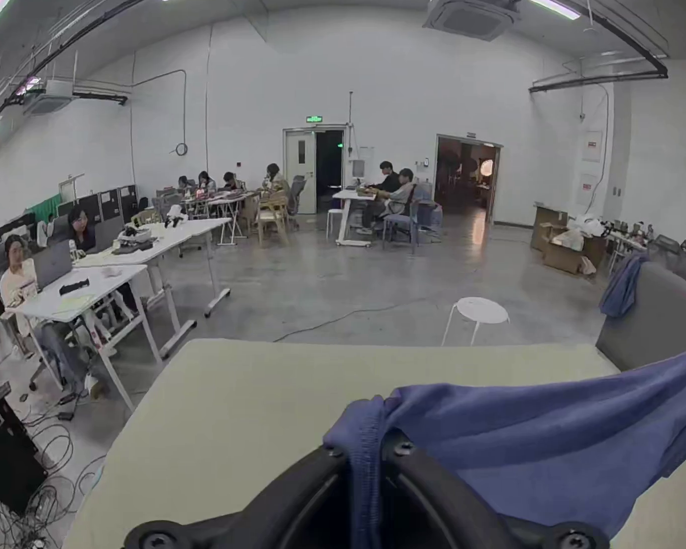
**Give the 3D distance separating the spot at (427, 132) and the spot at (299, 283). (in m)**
The distance is about 5.030 metres.

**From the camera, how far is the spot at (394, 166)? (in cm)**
619.9 centimetres or so.

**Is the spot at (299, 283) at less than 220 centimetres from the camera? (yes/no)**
no

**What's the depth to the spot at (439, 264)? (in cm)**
I'd estimate 366.6 centimetres.

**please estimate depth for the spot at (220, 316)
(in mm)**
That's 2320 millimetres.

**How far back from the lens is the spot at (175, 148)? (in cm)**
611.0 centimetres.

